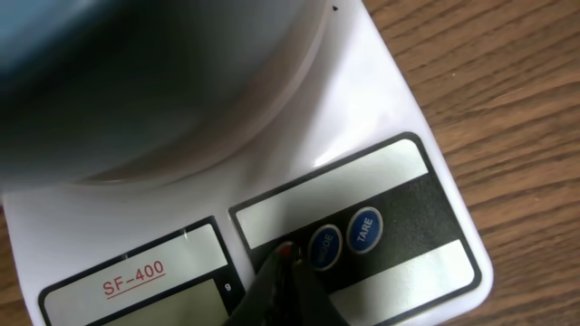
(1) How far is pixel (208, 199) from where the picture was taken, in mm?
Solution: 100
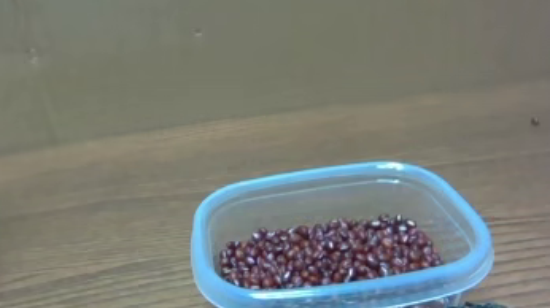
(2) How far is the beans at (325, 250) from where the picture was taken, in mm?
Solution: 334
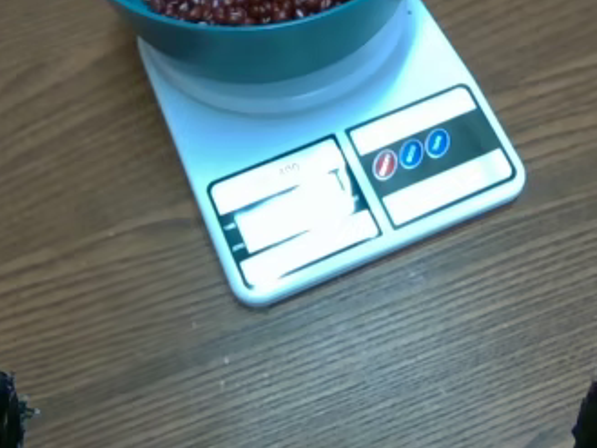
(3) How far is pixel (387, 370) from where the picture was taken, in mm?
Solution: 268
